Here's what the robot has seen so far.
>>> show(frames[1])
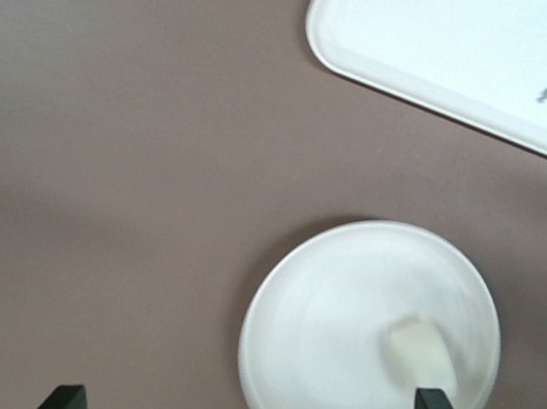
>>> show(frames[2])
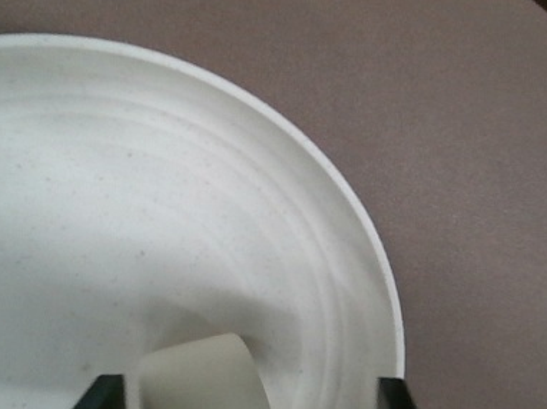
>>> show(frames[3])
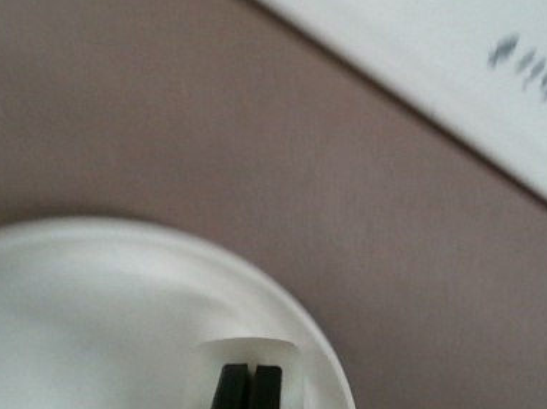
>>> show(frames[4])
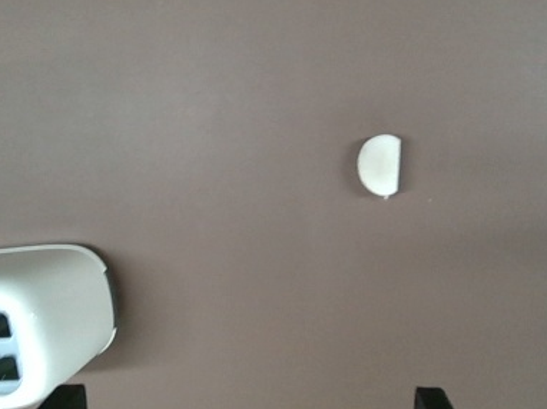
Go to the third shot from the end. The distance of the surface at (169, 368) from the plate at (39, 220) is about 2 in.
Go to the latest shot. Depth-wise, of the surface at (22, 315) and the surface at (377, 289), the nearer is the surface at (22, 315).
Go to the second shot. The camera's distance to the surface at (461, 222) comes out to 8 in.
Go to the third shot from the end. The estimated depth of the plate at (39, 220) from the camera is 6 in.
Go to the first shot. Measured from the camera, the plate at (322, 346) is 17 in away.
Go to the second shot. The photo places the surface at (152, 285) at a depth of 7 in.
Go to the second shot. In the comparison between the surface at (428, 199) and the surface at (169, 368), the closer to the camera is the surface at (169, 368).
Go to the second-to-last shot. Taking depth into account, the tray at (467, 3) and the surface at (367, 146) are 3 in apart.
